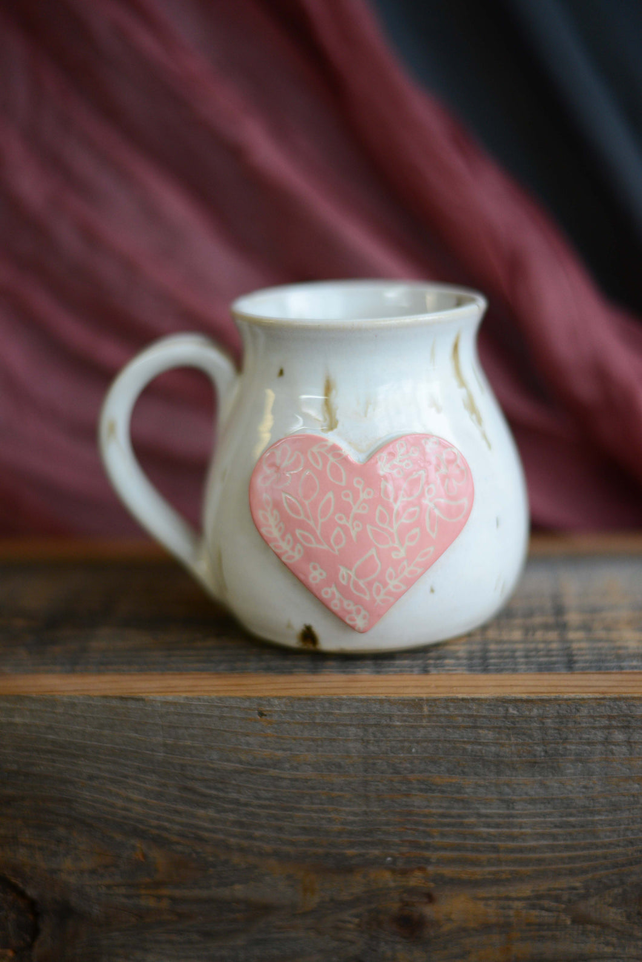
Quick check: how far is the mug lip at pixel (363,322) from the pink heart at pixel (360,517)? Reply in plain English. Around 2.1 inches.
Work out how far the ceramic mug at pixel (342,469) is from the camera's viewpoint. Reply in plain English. Its depth is about 14.1 inches.
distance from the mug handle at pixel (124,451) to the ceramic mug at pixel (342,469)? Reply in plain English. 3.2 inches or so.
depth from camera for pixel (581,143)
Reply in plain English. That's 17.5 inches.
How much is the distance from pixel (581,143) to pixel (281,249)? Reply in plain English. That's roughly 4.4 inches.
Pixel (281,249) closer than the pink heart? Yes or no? no
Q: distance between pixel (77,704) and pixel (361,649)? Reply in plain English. Straight line: 3.3 inches.
